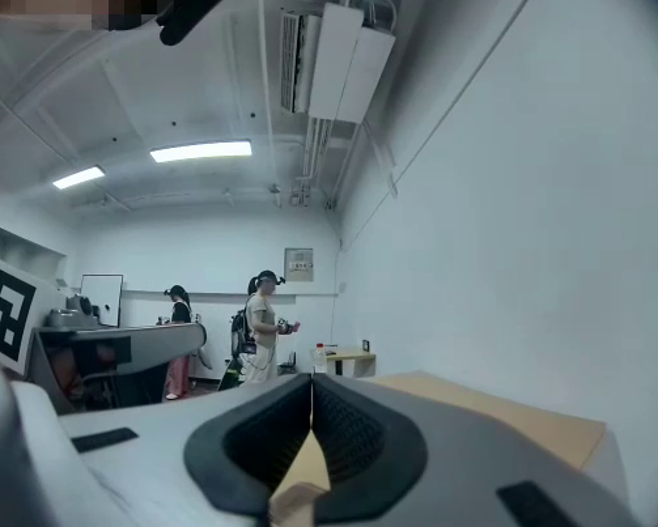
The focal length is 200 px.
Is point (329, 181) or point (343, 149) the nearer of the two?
point (343, 149)

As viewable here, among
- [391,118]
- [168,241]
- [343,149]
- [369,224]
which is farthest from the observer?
[168,241]

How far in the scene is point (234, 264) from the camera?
3.019 metres

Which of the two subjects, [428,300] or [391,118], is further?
[391,118]

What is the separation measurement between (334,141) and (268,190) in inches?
49.17

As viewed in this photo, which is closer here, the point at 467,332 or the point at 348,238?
the point at 467,332

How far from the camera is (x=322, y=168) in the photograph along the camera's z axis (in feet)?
9.187

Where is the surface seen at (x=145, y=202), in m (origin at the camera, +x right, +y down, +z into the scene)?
(-3.467, -1.245, 2.833)

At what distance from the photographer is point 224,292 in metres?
2.892

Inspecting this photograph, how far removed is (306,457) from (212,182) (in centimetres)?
362.8

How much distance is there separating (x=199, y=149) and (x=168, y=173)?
1.536 m

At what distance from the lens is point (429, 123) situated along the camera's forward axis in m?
1.077

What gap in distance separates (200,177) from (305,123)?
197.6cm

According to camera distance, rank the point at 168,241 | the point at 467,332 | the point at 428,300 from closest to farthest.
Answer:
the point at 467,332
the point at 428,300
the point at 168,241

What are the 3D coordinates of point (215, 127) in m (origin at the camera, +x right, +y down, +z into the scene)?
(-1.455, -1.827, 2.095)

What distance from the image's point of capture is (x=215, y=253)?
3.006 metres

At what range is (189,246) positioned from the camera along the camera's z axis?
116.24 inches

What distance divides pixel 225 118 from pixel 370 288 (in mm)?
2733

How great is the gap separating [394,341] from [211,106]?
3.224m

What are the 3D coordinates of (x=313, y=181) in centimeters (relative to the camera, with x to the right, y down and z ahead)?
(-23.0, -128.2, 295.8)

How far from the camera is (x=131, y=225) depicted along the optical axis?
2.828 meters

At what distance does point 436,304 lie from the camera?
3.594 ft

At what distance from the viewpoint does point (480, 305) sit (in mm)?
783
